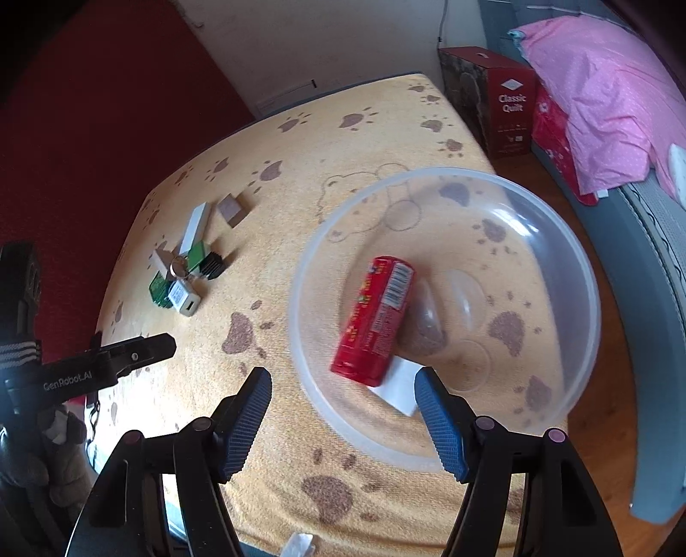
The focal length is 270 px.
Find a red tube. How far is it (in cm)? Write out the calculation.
Location: (375, 319)
Opposite edges: (354, 381), (397, 258)
Size in the image = √((397 - 354)² + (381 - 258)²) = 130 px
True size ≈ 8.9 cm
Depth = focal length · true size / size in the image = 270 · 8.9 / 130 = 18.5 cm
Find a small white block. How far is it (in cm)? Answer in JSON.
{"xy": [400, 386], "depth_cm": 15.4}
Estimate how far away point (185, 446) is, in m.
0.060
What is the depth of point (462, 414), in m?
0.079
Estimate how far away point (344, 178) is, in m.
0.277
